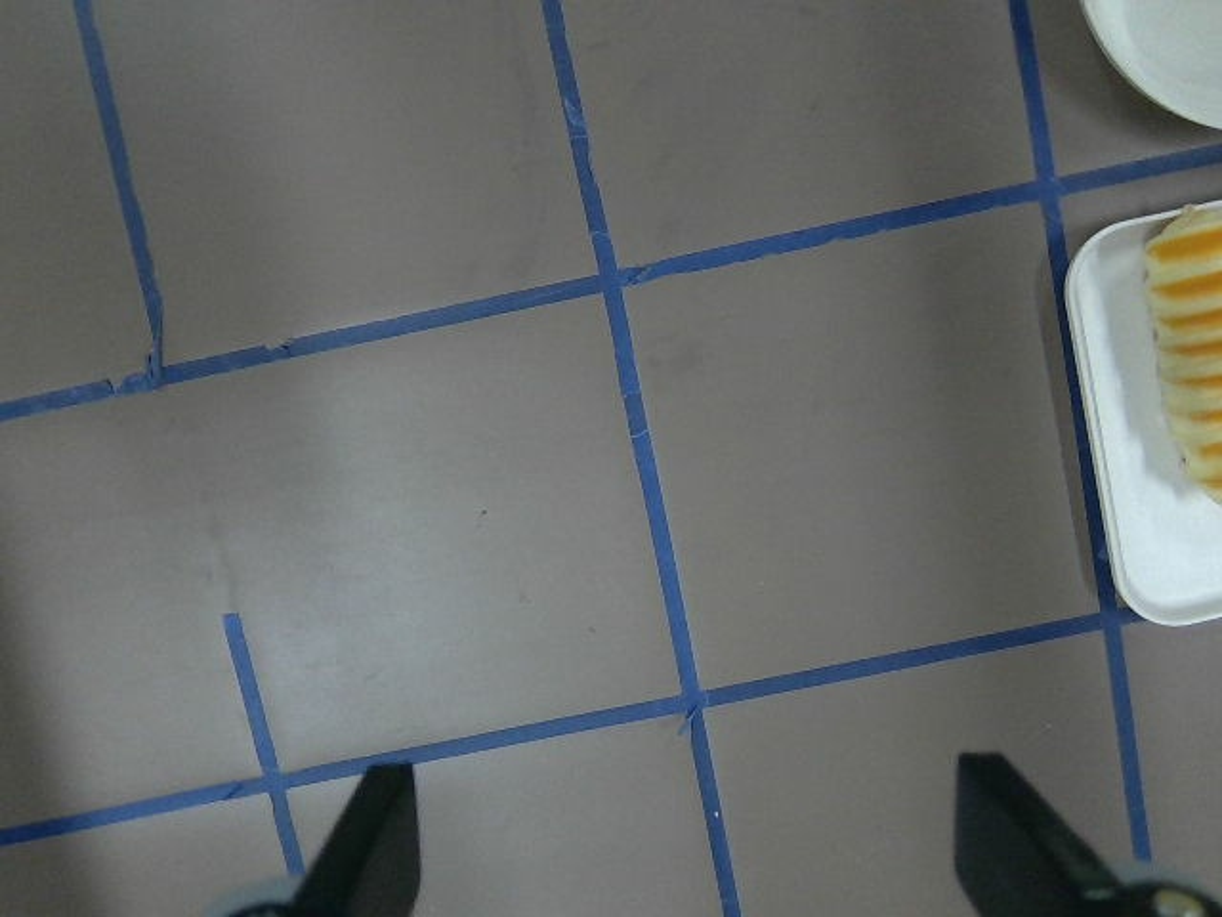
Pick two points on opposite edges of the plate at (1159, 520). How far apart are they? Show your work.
Actual size: about 22.3 cm
Opposite edges: (1116, 223), (1176, 624)
Size in the image = sqrt((1176 - 1116)^2 + (624 - 223)^2) = 405 px
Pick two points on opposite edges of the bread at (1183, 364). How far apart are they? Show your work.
Actual size: about 13.4 cm
Opposite edges: (1183, 211), (1183, 465)
Size in the image = 465 - 211 = 254 px
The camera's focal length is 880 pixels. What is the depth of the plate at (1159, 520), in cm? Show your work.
Depth = focal length * actual size / size in the image = 880 * 22.3 / 405 = 48.5 cm
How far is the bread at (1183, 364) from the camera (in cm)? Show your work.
Depth = focal length * actual size / size in the image = 880 * 13.4 / 254 = 46.4 cm
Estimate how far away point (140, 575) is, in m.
0.493
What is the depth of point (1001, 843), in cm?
12.8
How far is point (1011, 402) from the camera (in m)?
0.482
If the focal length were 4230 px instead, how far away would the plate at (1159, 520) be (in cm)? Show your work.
Depth = focal length * actual size / size in the image = 4230 * 22.3 / 405 = 232.9 cm
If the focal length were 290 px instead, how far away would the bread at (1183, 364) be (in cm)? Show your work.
Depth = focal length * actual size / size in the image = 290 * 13.4 / 254 = 15.3 cm
